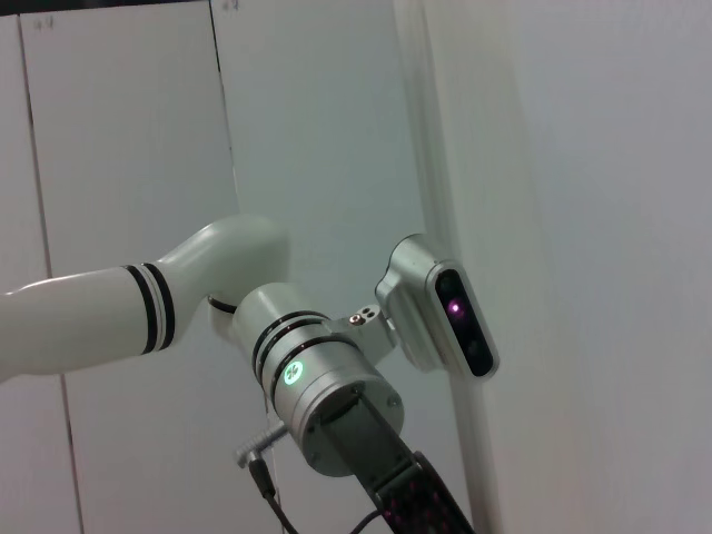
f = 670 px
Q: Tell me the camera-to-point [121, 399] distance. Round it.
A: Approximately 1.3 m
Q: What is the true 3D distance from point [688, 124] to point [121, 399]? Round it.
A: Approximately 1.1 m
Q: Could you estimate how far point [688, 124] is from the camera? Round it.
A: Approximately 0.6 m
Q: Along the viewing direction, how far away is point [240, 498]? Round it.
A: Approximately 1.3 m
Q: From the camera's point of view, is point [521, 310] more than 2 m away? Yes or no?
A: No
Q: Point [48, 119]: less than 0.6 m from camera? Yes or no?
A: No
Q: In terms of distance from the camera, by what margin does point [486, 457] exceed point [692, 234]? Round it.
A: Approximately 0.6 m
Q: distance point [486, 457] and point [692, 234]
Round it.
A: Approximately 0.7 m
